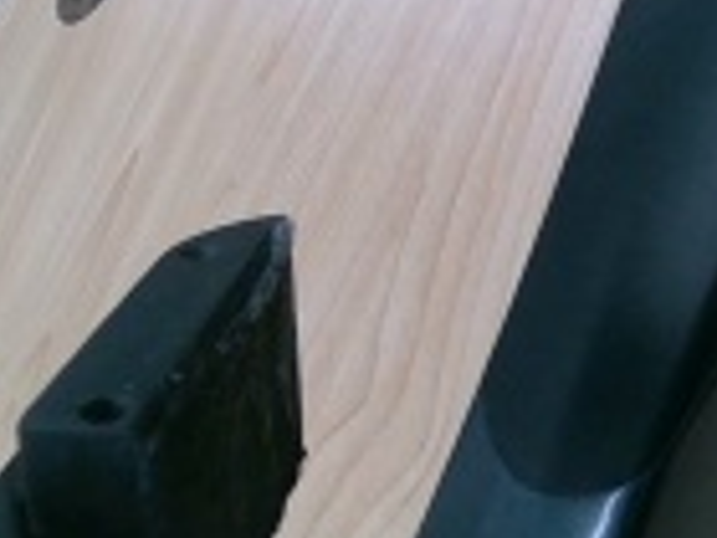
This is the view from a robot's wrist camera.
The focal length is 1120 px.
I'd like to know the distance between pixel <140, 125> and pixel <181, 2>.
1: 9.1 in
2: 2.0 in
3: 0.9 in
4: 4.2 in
2: 2.0 in

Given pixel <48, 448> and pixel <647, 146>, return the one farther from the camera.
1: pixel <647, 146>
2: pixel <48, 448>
1: pixel <647, 146>

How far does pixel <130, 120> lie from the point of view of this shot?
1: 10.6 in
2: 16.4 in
2: 16.4 in

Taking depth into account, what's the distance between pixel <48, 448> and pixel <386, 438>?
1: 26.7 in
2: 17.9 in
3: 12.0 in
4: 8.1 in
4: 8.1 in

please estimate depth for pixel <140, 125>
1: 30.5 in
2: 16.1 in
2: 16.1 in

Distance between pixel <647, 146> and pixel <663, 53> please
0.4 in

